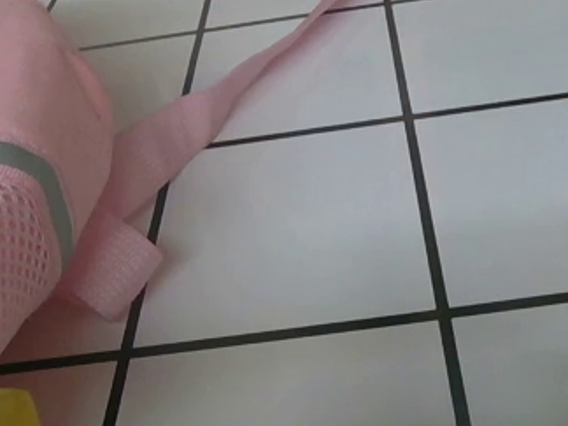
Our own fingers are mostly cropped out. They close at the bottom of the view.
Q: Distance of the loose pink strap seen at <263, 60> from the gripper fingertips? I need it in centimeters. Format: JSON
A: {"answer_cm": 25.4}
